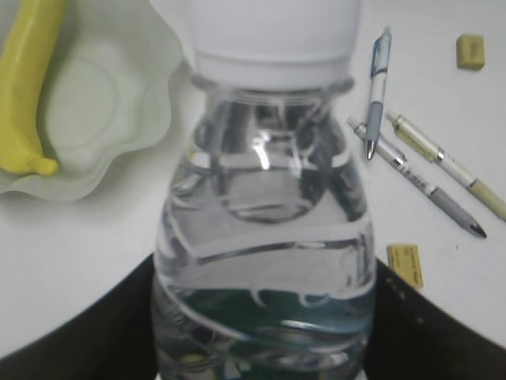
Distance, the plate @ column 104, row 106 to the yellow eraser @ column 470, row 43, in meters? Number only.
0.346
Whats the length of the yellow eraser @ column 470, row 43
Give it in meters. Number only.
0.034
